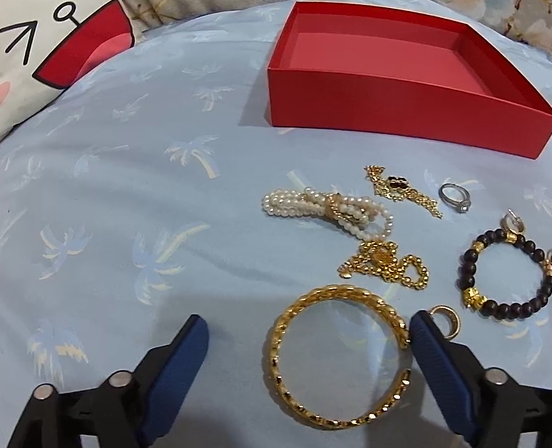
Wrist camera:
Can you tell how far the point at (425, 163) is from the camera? About 188mm.
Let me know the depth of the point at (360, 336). About 116mm.
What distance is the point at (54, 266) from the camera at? About 146mm.
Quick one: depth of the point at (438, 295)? About 124mm.
